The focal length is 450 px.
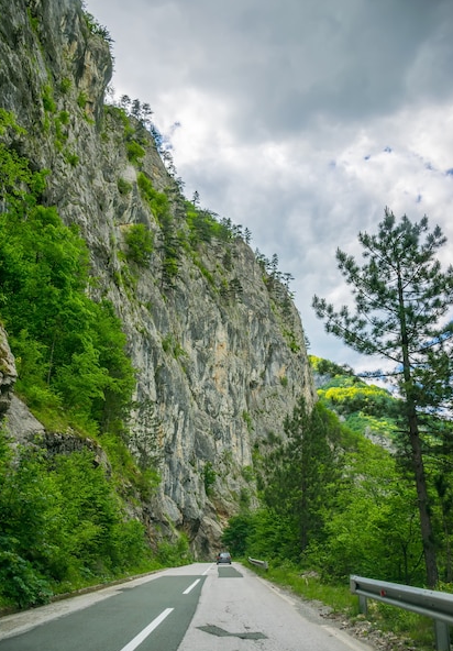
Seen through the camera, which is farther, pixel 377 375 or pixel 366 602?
pixel 377 375

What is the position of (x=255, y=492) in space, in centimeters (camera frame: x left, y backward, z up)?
(-467, -7154, -2674)

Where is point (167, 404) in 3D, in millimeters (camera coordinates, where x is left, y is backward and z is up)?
(6633, -50130, -8860)

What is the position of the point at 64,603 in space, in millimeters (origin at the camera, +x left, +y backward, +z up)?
(3479, -9536, -5955)

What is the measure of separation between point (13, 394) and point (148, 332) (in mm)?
31519

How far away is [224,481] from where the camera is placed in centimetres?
6549

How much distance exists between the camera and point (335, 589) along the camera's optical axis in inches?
501

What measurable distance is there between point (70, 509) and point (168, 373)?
3795 cm

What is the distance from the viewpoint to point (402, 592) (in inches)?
237

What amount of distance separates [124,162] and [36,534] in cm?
5639

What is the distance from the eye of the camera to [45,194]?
28.1 metres

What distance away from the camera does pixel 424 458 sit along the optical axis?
43.5 feet

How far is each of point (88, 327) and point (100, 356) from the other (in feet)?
17.2

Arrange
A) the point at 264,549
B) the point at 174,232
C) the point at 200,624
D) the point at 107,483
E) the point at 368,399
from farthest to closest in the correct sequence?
the point at 174,232 > the point at 264,549 > the point at 107,483 > the point at 368,399 > the point at 200,624

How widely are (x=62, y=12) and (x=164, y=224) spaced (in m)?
33.4

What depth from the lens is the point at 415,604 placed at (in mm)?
5750

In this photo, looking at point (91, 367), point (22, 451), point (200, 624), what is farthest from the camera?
point (91, 367)

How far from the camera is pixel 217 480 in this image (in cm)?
6370

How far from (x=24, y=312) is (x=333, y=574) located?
52.9 feet

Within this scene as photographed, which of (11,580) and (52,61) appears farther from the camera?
(52,61)

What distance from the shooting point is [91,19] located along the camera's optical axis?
52419mm

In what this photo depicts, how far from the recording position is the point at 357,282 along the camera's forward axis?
14709mm

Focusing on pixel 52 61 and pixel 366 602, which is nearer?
pixel 366 602
